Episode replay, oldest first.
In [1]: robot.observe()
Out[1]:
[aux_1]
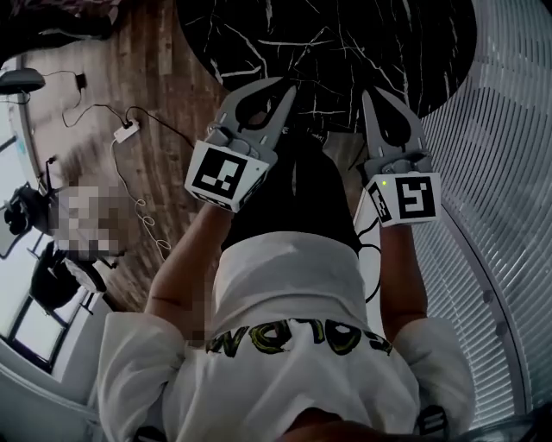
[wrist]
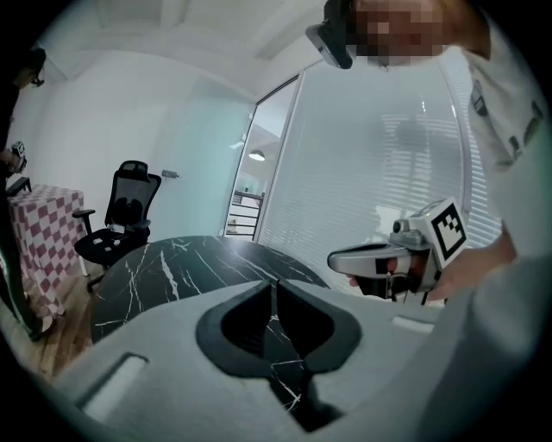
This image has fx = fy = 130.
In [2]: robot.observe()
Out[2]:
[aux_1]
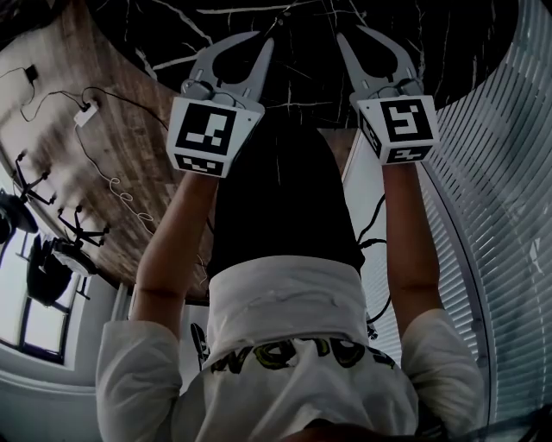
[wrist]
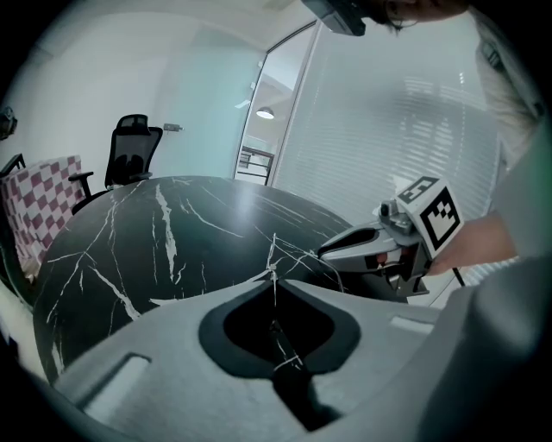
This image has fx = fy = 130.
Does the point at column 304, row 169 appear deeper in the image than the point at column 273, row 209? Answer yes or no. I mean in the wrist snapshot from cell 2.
yes
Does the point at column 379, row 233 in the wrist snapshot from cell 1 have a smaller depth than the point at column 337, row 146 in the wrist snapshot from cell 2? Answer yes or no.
yes
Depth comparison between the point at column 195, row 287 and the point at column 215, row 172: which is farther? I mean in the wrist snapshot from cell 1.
the point at column 215, row 172
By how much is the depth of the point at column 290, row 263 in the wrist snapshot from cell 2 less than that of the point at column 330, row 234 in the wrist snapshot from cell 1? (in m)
0.45 m
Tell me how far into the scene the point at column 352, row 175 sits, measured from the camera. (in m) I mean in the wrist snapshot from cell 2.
approximately 0.53 m
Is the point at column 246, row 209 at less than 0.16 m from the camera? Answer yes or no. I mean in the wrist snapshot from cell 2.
no
